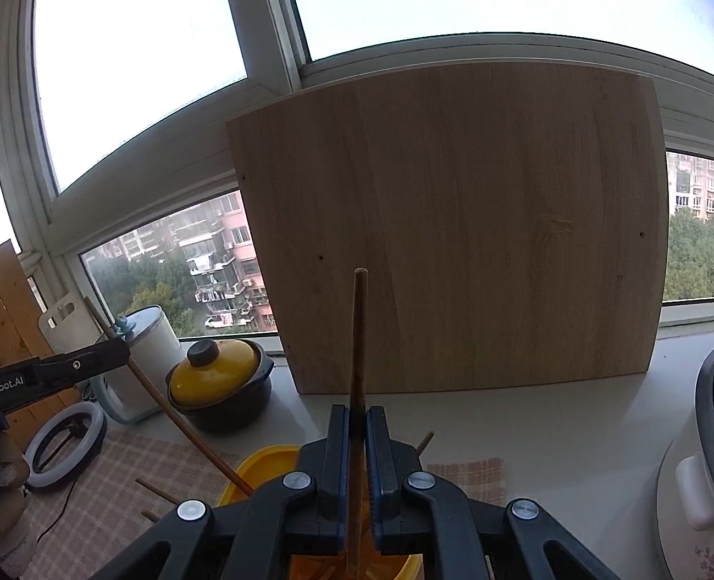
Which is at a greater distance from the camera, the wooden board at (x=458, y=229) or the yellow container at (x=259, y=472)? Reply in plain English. In terms of distance to the camera, between the wooden board at (x=458, y=229) and the yellow container at (x=259, y=472) the larger belongs to the wooden board.
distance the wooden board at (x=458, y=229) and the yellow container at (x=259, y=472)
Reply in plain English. The Euclidean distance from the wooden board at (x=458, y=229) to the yellow container at (x=259, y=472) measures 31.7 centimeters.
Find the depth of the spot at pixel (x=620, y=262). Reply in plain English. The depth at the spot at pixel (x=620, y=262) is 32.5 centimeters.
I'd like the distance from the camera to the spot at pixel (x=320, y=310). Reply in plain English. The depth of the spot at pixel (x=320, y=310) is 44.4 centimeters.
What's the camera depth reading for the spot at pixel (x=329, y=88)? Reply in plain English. The spot at pixel (x=329, y=88) is at a depth of 33.9 centimeters.
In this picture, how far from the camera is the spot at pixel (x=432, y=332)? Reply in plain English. From the lens, the spot at pixel (x=432, y=332) is about 41.9 centimeters away.
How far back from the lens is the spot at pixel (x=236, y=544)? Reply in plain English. From the lens, the spot at pixel (x=236, y=544) is about 5.0 centimeters away.
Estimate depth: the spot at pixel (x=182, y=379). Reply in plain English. The camera is separated from the spot at pixel (x=182, y=379) by 43.6 centimeters.
